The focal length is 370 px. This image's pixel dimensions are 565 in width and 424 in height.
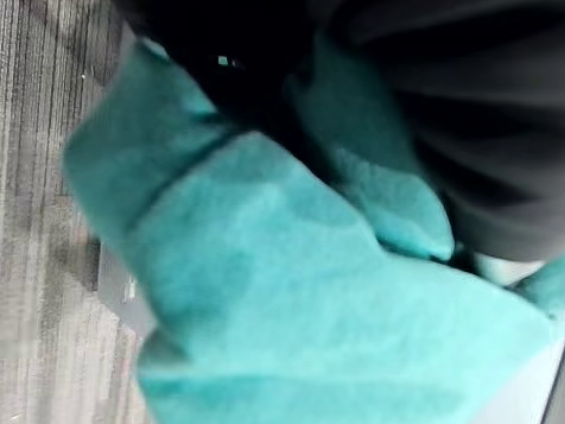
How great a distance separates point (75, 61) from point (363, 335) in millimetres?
583

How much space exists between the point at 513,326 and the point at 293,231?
0.203 ft

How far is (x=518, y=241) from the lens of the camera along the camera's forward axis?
0.244 feet

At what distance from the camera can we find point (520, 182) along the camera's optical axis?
0.199 feet

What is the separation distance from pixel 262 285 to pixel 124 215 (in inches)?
1.34

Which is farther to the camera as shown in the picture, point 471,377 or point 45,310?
point 45,310

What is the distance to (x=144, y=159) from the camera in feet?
0.262

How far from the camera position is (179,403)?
90mm

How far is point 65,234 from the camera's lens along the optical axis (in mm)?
583

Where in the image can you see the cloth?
(316, 342)

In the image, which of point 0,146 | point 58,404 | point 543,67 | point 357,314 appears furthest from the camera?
point 58,404

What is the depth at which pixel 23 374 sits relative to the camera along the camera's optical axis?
587 millimetres

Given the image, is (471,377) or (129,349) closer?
(471,377)

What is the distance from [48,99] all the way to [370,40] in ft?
1.906

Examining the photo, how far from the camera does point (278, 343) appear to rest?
8.5 cm

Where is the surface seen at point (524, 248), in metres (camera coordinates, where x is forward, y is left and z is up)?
(0.077, -0.053, -0.008)

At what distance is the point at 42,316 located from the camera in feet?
1.926

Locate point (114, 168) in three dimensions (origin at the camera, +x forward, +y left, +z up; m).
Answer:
(0.082, 0.036, 0.009)
